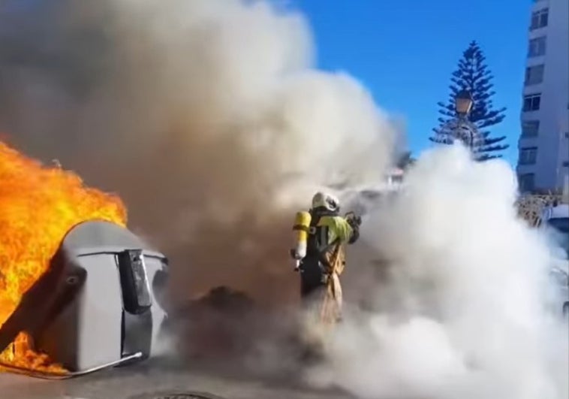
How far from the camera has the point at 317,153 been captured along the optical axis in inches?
296

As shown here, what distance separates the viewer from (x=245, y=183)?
7.56 metres

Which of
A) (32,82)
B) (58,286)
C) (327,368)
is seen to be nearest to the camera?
(58,286)

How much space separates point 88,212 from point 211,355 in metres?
1.68

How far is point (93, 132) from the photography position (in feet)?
25.4

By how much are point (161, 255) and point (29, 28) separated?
12.4ft

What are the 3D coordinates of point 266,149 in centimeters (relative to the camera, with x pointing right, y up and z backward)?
(-22, 58, -748)

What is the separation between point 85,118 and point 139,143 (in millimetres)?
701

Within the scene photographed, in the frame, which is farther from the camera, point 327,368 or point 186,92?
point 186,92

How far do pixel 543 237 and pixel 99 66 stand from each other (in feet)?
18.6

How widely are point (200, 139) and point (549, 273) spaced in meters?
4.19

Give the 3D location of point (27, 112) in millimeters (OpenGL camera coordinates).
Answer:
(-3048, 1032, -7566)

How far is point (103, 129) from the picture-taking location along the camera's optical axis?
7738 millimetres

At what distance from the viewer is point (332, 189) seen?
24.6 feet

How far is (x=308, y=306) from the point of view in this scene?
5.90 metres

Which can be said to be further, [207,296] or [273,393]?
[207,296]

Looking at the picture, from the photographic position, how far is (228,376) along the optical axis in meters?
5.14

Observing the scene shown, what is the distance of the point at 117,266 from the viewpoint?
4797mm

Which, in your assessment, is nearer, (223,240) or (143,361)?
(143,361)

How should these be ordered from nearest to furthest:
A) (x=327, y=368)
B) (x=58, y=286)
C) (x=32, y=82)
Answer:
(x=58, y=286)
(x=327, y=368)
(x=32, y=82)

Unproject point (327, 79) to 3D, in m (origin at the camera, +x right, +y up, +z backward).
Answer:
(0.52, 1.44, -7.67)

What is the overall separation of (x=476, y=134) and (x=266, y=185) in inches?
130

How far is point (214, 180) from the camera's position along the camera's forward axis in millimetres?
7660
